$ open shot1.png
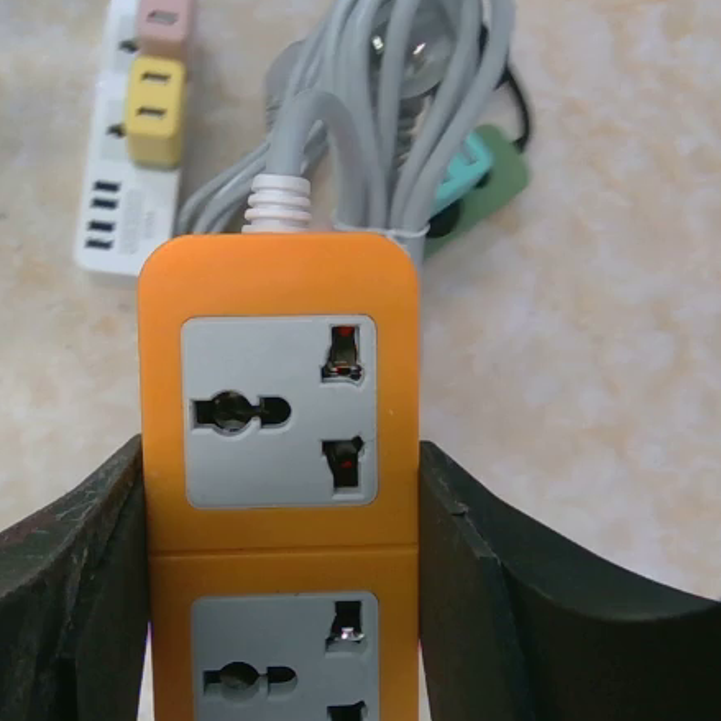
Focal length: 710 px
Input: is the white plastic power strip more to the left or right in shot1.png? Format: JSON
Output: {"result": "left"}
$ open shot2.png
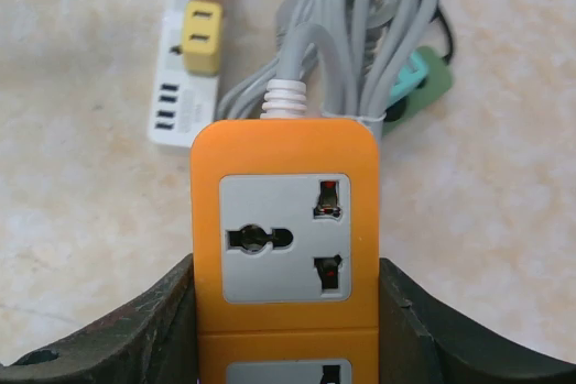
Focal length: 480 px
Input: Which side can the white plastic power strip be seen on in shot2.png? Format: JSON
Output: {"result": "left"}
